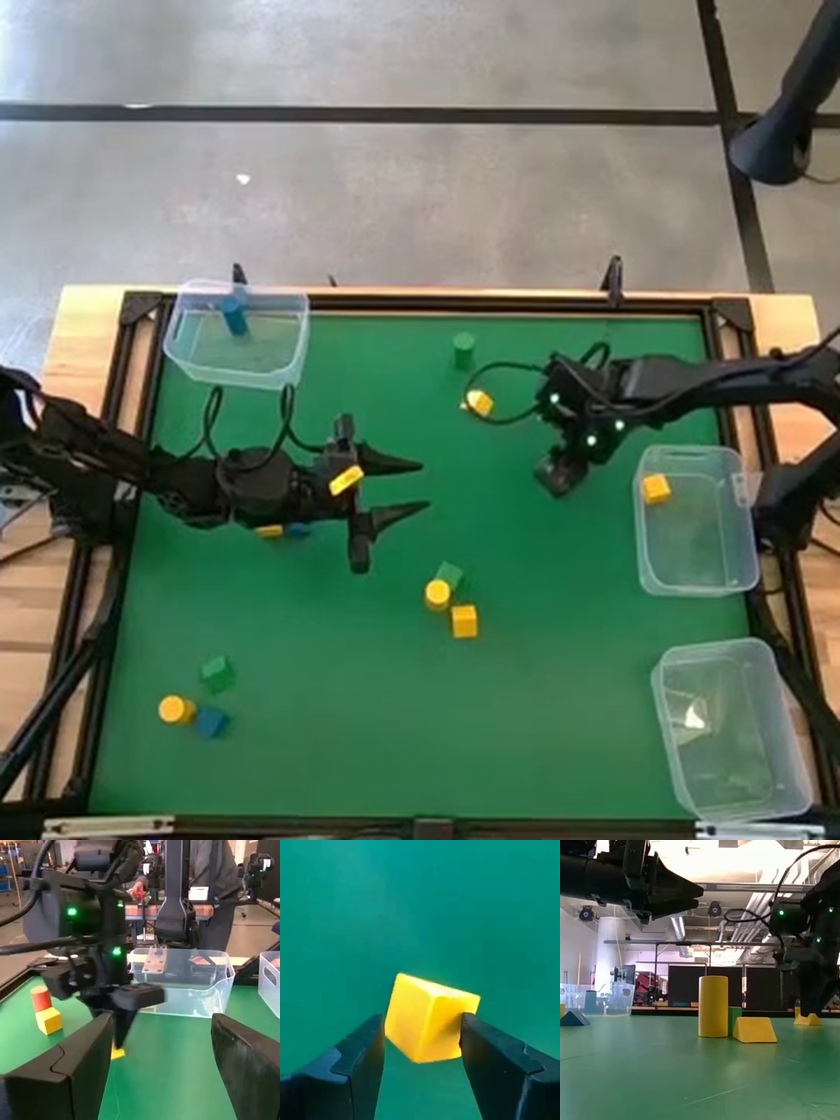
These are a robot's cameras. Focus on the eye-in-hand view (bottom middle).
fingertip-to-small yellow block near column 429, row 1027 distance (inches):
0.3
